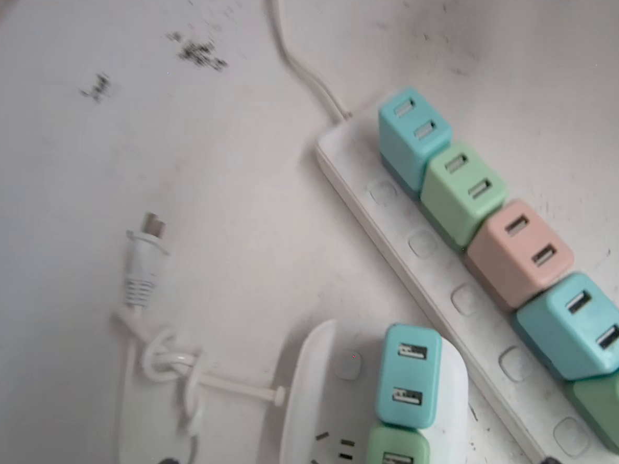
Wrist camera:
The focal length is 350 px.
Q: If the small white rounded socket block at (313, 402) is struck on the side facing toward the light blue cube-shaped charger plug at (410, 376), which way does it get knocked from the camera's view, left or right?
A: Left.
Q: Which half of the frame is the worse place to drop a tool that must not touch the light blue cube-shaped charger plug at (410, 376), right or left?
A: Right.
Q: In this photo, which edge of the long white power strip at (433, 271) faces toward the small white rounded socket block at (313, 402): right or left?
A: Left.
